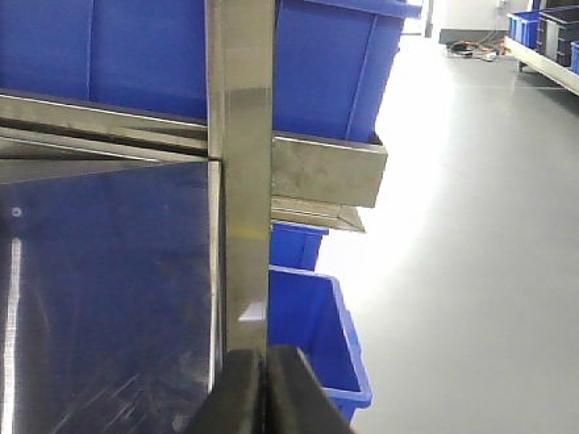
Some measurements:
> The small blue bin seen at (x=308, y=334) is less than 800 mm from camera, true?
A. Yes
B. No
B
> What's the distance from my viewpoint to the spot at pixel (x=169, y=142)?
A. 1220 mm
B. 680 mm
B
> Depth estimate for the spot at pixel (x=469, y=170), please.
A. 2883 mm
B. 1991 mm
A
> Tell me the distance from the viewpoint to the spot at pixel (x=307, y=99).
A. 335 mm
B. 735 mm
B
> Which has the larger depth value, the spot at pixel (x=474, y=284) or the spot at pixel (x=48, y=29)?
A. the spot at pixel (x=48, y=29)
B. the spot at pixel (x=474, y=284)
B
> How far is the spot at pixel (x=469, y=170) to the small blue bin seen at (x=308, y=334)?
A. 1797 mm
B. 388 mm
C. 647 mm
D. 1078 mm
A
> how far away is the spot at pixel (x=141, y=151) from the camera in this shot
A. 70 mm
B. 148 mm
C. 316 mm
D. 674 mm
D
